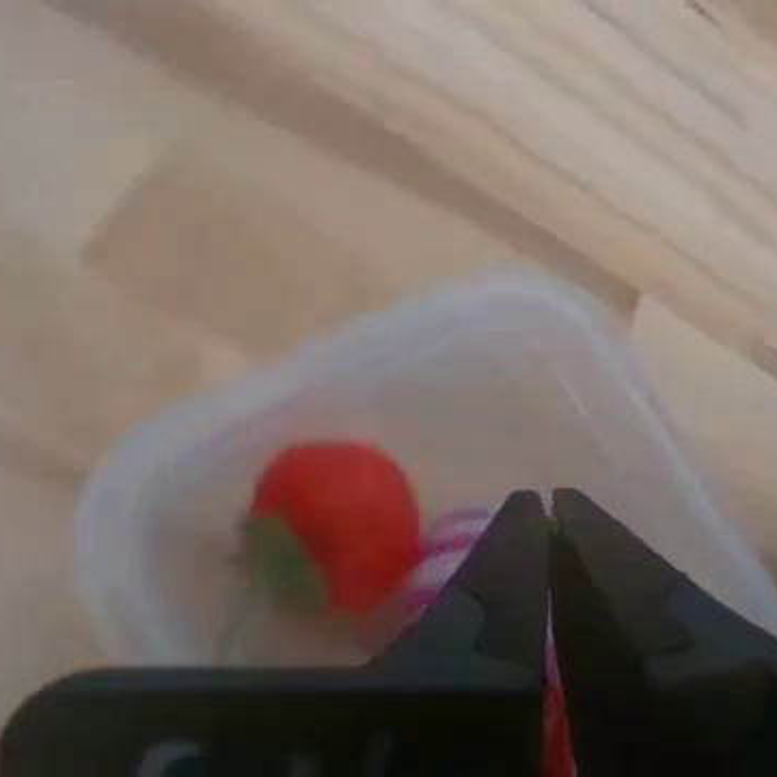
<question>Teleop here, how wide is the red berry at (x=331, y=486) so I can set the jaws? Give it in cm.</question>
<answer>Best guess: 4.0 centimetres.</answer>
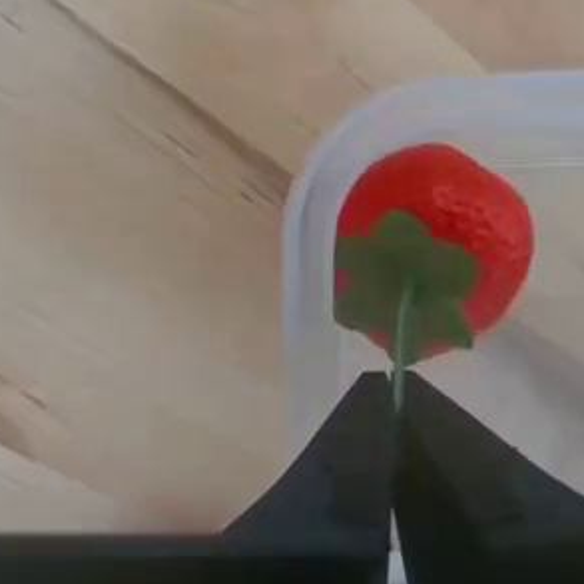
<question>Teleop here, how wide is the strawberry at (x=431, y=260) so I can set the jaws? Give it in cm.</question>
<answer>Best guess: 4.0 centimetres.</answer>
